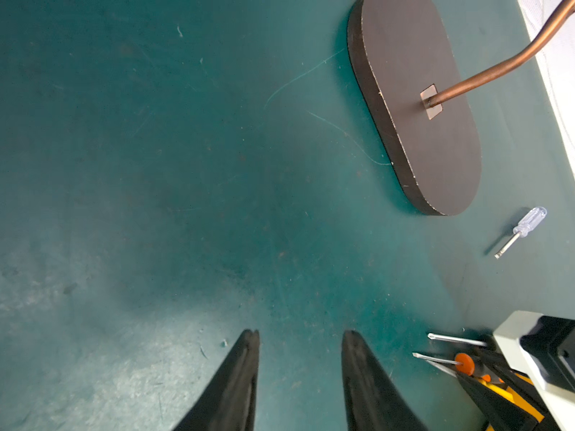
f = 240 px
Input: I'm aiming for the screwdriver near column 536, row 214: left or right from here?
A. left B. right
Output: B. right
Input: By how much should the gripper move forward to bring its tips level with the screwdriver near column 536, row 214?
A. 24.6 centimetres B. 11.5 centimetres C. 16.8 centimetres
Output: A. 24.6 centimetres
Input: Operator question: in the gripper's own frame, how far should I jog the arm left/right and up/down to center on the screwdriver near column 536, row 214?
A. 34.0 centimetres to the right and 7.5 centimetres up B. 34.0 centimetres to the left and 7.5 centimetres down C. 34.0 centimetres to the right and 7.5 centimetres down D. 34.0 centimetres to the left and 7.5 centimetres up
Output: C. 34.0 centimetres to the right and 7.5 centimetres down
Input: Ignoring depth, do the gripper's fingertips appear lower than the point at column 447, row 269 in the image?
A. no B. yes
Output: B. yes
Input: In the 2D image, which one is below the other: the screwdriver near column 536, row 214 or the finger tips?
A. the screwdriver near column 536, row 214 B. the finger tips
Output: B. the finger tips
